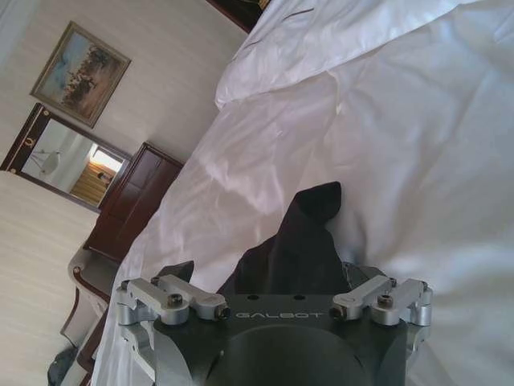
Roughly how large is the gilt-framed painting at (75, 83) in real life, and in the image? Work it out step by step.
True size ~ 79.6 cm
Opposite edges: (61, 110), (100, 40)
Apparent size = sqrt((100 - 61)**2 + (110 - 40)**2) = 80 px
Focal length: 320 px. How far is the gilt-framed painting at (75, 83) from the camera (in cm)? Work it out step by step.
Distance = focal length * true size / apparent size = 320 * 79.6 / 80 = 318.4 cm
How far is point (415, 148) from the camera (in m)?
0.27
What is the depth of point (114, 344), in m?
0.87
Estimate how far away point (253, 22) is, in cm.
325.3
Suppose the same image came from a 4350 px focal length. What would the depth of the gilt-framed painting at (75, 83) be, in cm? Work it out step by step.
Distance = focal length * true size / apparent size = 4350 * 79.6 / 80 = 4328.2 cm
